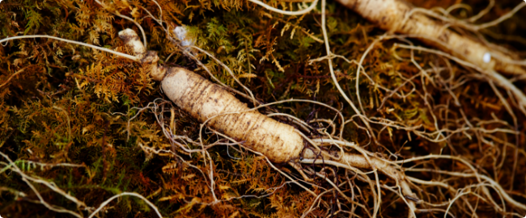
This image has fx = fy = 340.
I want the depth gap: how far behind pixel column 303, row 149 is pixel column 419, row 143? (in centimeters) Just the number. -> 3.2
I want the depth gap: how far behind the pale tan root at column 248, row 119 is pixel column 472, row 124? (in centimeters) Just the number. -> 4.7
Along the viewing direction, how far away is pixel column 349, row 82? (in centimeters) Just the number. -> 16.8
